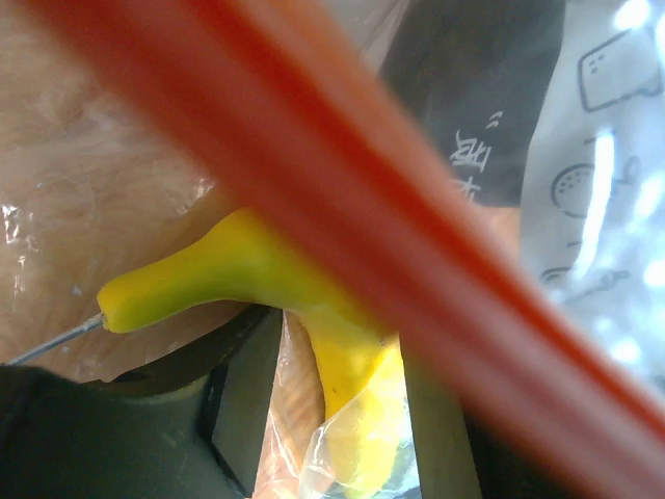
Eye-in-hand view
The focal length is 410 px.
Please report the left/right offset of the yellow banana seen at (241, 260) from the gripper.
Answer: The lateral shift required before the jaws line up with the yellow banana seen at (241, 260) is 2.4 centimetres left.
